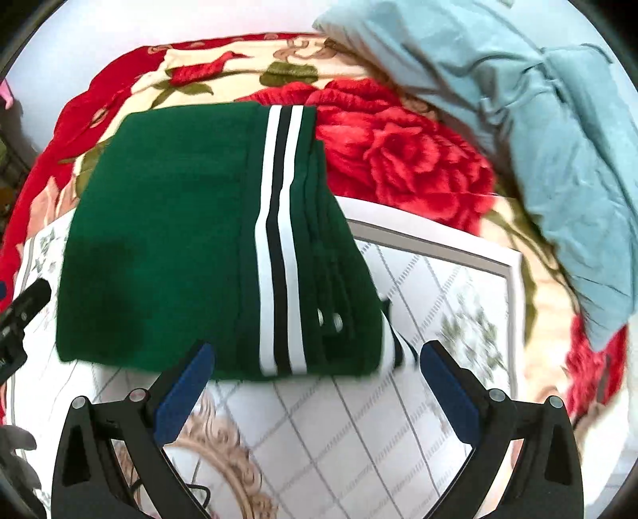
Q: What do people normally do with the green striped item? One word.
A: wear
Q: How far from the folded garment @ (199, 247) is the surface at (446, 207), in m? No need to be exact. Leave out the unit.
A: 0.23
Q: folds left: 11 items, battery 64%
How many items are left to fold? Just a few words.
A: 11 items
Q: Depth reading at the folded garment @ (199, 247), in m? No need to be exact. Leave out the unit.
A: 0.16
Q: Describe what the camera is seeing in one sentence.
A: A folded green garment with black and white stripes lies on a white patterned surface over a red and cream floral blanket, with black gripper jaws in the foreground.
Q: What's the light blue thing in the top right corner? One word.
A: fabric
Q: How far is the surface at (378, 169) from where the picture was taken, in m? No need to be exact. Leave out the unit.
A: 0.22
